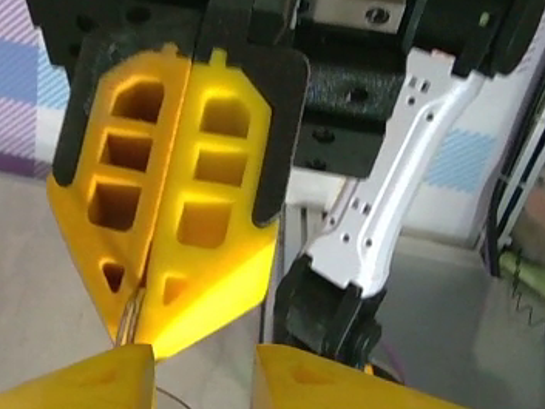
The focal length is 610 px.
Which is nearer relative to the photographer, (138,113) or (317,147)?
(138,113)

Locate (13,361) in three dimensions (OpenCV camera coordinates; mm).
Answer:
(-240, 147, 551)

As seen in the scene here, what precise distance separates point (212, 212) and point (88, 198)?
0.026 meters

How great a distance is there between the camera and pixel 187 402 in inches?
22.26

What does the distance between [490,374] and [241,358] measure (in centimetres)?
26.9

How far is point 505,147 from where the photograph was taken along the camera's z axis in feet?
2.683

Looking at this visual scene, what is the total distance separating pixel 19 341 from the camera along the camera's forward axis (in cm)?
57.3

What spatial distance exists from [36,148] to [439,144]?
0.598m

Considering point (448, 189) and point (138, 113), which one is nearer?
point (138, 113)

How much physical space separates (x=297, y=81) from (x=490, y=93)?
0.708 metres

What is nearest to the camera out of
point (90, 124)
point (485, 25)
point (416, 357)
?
point (90, 124)

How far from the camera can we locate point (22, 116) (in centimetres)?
82.5

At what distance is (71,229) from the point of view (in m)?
0.123

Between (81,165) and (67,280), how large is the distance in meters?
0.569

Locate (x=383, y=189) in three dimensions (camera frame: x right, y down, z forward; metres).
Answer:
(0.086, -0.013, 0.491)

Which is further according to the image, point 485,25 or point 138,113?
point 485,25

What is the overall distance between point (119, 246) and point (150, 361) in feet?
0.131

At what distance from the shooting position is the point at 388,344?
0.690m

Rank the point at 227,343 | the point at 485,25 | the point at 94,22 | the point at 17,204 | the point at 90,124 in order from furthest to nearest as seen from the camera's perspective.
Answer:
the point at 17,204 → the point at 227,343 → the point at 485,25 → the point at 94,22 → the point at 90,124

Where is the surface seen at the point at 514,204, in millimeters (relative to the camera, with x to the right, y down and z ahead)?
(313, -2, 833)

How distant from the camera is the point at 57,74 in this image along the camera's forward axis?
2.593 ft

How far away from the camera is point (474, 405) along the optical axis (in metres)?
0.647

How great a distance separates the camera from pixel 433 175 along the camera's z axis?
0.845m
